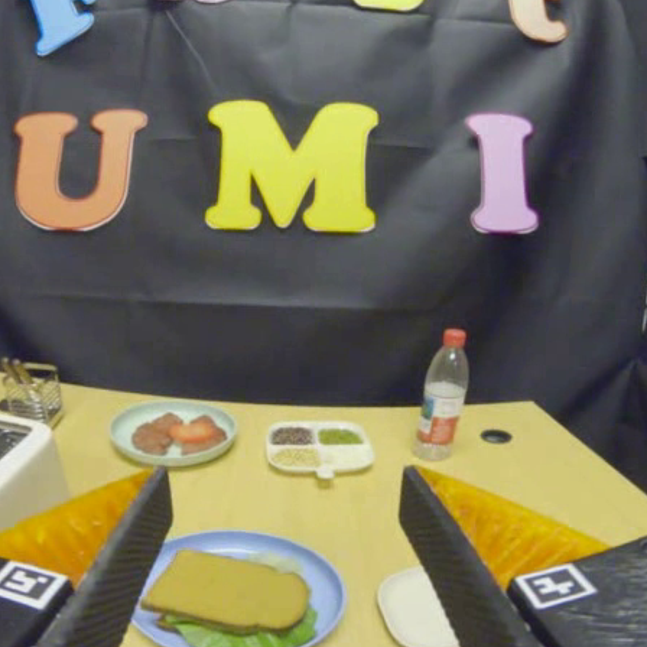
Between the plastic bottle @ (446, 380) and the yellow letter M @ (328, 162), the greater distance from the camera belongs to the yellow letter M.
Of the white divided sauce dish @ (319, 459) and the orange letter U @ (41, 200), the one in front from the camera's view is the white divided sauce dish.
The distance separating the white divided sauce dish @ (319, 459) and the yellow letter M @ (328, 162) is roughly 669 millimetres.
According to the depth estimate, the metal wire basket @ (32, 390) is 616 millimetres from the camera.
